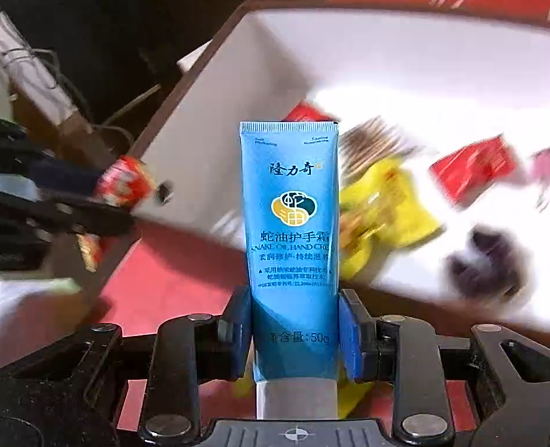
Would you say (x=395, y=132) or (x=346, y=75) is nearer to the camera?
(x=395, y=132)

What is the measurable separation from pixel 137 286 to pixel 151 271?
0.02 m

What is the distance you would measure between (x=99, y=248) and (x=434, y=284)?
238 millimetres

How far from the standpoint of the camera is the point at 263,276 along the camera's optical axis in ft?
0.41

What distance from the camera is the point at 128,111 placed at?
1.45 m

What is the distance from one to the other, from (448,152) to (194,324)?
33.4 cm

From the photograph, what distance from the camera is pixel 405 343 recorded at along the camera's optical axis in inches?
3.31

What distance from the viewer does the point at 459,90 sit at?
1.220ft

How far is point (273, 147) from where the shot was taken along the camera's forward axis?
0.11 meters

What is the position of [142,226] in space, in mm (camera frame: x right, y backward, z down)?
(-93, -298, 3)

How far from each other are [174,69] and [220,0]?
520 millimetres

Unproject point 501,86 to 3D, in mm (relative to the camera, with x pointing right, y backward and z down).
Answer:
(205, -344, -122)

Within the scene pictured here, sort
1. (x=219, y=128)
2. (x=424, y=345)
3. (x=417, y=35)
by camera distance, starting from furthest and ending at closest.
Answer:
(x=219, y=128) → (x=417, y=35) → (x=424, y=345)

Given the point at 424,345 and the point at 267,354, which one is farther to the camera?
the point at 267,354

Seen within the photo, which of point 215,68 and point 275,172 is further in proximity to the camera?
point 215,68

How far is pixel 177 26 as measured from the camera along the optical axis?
1888mm

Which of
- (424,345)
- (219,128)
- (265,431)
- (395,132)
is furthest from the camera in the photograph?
(219,128)

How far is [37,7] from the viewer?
1028mm

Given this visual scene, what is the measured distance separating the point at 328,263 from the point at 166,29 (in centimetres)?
207.3

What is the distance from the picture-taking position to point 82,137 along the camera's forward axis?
1.41m

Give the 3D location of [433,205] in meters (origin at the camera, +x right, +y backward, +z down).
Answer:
(0.133, -0.350, -0.014)

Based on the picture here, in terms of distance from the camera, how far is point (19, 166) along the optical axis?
8.68 inches

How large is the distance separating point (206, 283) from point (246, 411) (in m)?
0.12
